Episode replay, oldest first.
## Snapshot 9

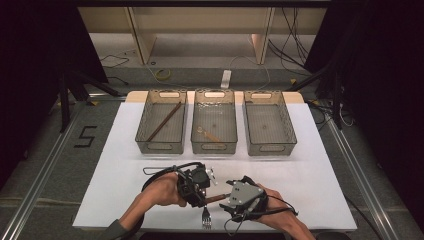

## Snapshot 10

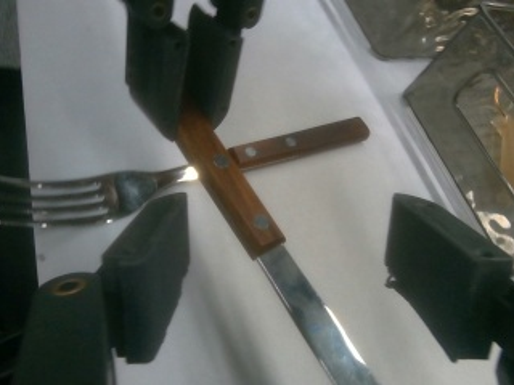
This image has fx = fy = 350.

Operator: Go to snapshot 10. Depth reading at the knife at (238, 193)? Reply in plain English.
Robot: Roughly 13.0cm.
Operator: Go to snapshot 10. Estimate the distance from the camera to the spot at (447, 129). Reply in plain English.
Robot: It's about 23.8cm away.
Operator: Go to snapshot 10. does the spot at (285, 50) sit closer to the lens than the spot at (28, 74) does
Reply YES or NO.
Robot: NO
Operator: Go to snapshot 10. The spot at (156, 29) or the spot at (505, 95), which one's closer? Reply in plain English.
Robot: Pretty sure it's the spot at (156, 29).
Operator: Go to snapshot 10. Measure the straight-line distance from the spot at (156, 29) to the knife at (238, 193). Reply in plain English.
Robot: Close to 6.0cm.
